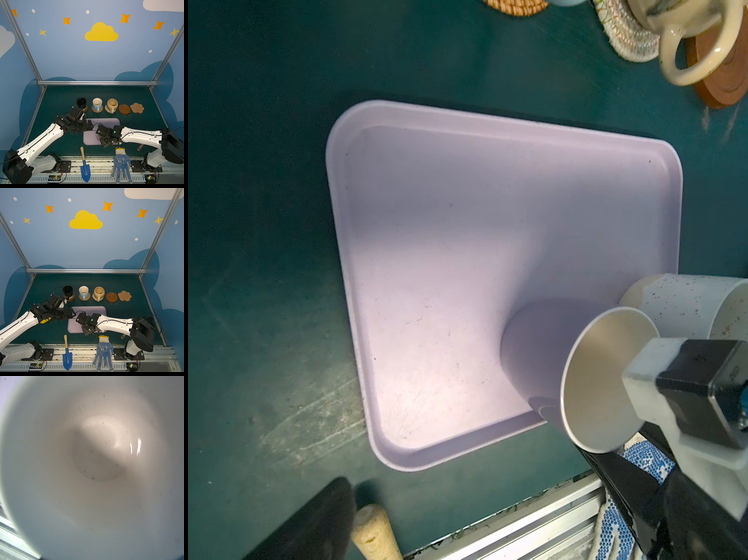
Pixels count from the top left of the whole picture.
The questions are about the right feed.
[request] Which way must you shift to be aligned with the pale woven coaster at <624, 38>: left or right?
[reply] Right
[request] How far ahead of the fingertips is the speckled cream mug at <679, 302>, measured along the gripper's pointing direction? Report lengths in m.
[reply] Around 0.156 m
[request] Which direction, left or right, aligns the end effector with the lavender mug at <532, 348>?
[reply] Right
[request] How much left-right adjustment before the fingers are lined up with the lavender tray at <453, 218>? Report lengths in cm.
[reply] Left: 3.5 cm
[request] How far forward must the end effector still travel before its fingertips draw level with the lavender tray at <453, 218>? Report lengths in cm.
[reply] Around 15.9 cm
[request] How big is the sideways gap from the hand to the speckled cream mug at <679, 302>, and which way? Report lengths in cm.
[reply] Right: 13.5 cm
